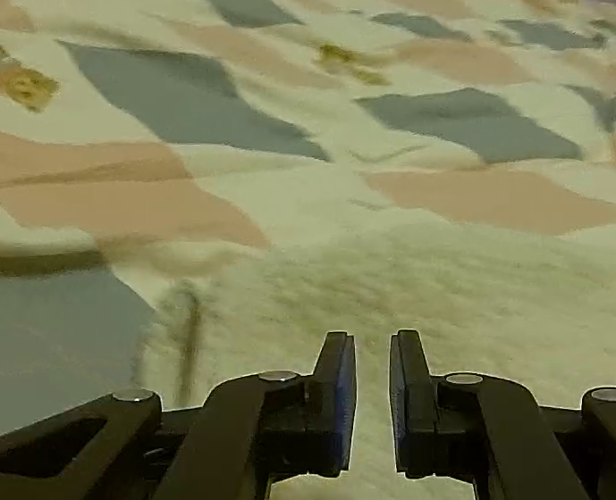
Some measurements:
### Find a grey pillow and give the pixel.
No grey pillow in view, so I can't say.

### Tell me how far into the scene the patchwork quilt @ column 165, row 92 sits, measured from the camera. Use cm. Roughly is fine.
45 cm.

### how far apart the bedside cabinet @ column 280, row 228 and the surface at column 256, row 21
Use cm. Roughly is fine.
I don't see the bedside cabinet anywhere in the frame.

